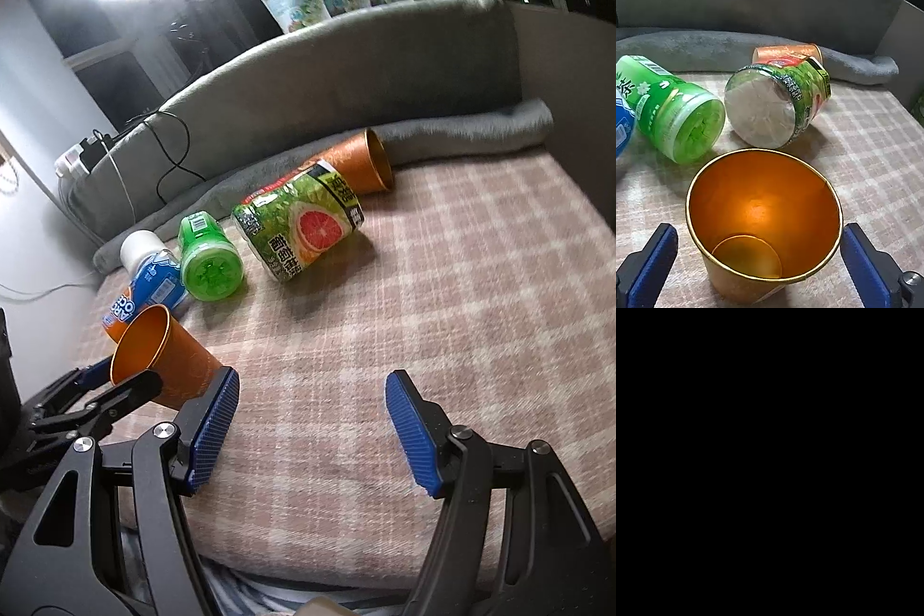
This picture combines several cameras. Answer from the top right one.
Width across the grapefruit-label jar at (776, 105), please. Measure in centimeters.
7.6 centimeters.
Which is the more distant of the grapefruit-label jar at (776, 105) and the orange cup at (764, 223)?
The grapefruit-label jar.
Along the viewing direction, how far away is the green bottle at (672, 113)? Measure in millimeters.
182 millimeters.
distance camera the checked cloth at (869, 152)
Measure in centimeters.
30.8 centimeters.
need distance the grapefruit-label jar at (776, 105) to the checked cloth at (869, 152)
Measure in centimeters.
16.0 centimeters.
